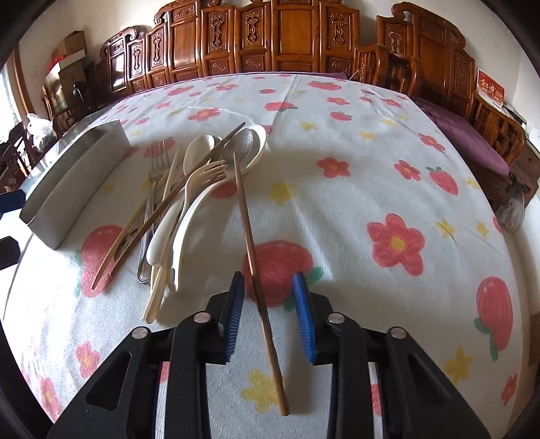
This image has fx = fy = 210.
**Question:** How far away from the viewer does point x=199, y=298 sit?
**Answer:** Roughly 0.127 m.

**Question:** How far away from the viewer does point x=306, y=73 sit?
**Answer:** Roughly 0.855 m.

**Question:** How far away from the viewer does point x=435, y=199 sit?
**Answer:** Roughly 0.168 m.

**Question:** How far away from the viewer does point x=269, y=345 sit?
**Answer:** Roughly 0.107 m.

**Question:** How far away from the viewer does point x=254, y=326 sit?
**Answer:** Roughly 0.115 m.

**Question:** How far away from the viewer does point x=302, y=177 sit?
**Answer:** Roughly 0.190 m.

